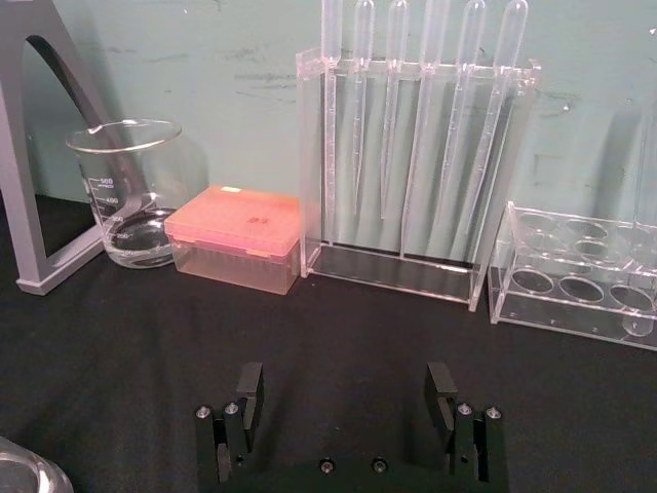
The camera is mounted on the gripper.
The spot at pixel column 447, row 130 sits 13 in from the camera.
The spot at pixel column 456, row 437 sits 5 in from the camera.
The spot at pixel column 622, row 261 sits 11 in from the camera.
